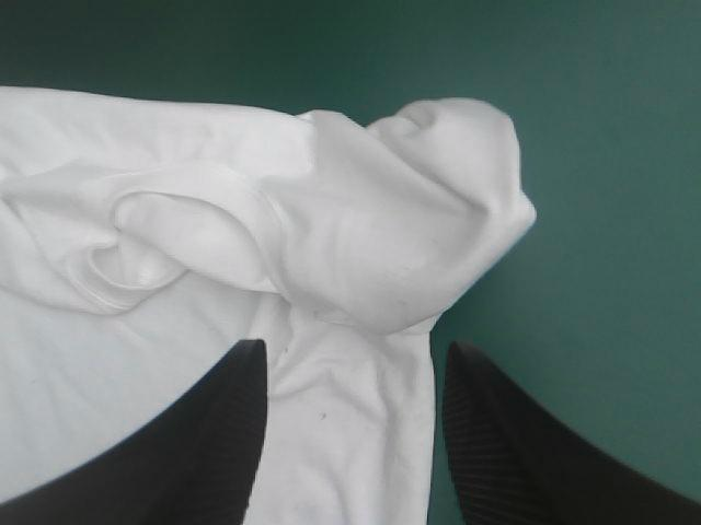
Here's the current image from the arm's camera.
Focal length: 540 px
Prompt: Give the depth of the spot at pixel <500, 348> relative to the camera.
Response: 29.2 cm

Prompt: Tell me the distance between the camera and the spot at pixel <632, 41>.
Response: 30.1 cm

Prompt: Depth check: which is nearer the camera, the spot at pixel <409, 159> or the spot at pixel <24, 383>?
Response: The spot at pixel <409, 159>

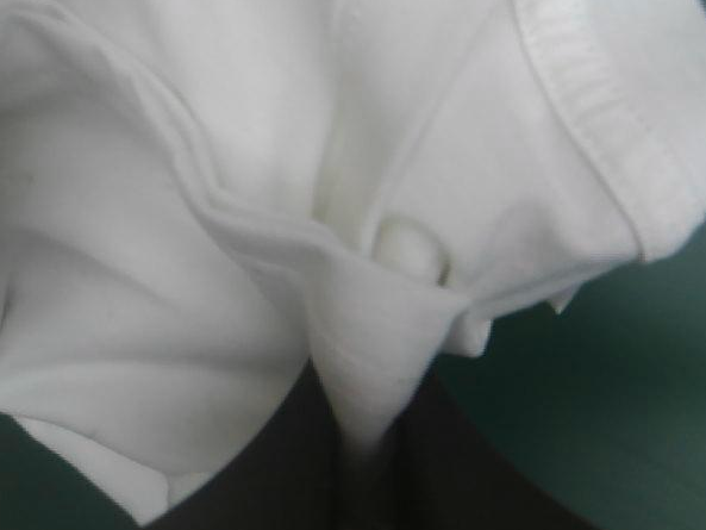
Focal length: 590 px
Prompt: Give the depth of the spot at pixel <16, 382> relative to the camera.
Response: 15.0 cm

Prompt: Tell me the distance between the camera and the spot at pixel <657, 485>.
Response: 12.4 cm

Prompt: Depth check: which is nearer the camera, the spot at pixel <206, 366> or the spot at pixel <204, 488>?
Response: The spot at pixel <204, 488>

